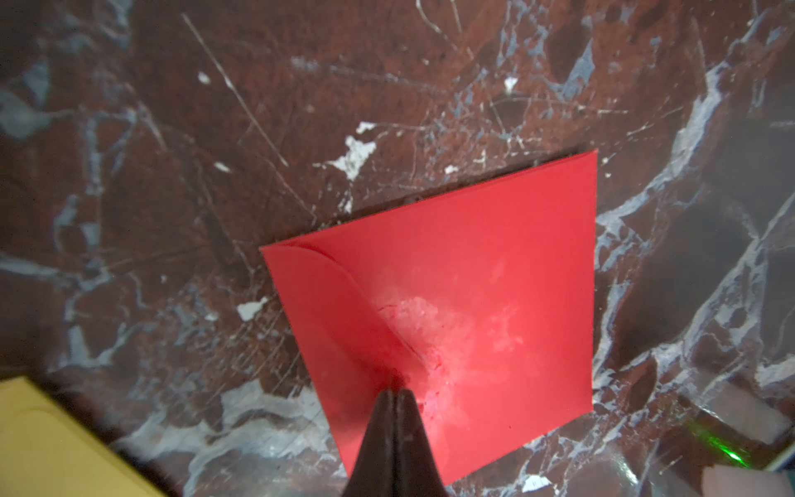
The envelope near (437, 297) is approximately 111 millimeters in width.
Looking through the camera, the envelope near (437, 297) is about 92 millimeters away.
